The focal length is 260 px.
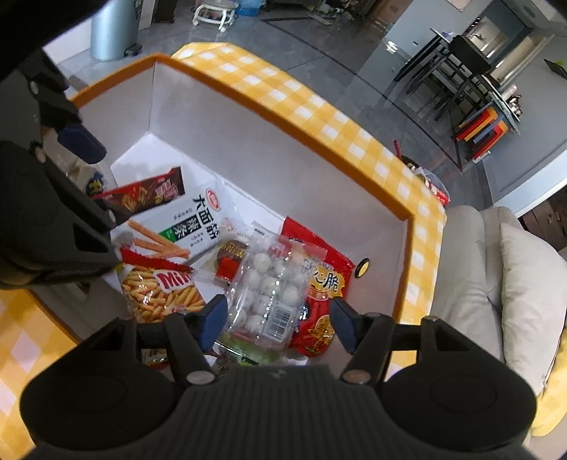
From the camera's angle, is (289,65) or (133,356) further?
(289,65)

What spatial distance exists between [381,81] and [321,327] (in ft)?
7.732

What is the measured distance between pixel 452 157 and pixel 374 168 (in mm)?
1966

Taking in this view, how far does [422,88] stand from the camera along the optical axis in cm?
245.0

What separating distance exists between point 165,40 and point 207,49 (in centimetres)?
99.5

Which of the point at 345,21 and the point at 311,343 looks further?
the point at 345,21

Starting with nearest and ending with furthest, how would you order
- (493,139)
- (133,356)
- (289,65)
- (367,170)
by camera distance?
1. (133,356)
2. (367,170)
3. (289,65)
4. (493,139)

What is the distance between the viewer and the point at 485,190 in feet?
5.926

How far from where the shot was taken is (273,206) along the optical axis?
29.0cm

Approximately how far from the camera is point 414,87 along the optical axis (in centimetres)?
213.5

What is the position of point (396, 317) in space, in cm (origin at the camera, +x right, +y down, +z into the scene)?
(8.1, 5.4, 16.6)

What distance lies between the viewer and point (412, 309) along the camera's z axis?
328 millimetres

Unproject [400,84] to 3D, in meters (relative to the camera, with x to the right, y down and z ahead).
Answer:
(1.190, -1.527, 2.105)

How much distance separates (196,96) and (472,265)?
2.119 ft

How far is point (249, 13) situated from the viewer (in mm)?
1544

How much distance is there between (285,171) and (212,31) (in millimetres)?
1642

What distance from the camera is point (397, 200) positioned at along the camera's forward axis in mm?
218

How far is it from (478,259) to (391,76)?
2.391 m

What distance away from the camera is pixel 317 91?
51.58 inches

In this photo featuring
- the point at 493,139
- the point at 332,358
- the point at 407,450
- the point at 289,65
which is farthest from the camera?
the point at 493,139

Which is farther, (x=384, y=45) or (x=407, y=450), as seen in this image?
(x=384, y=45)

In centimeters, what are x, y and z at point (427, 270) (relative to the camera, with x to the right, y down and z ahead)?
(23.5, 4.9, 37.6)

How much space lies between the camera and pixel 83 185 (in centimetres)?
15.7
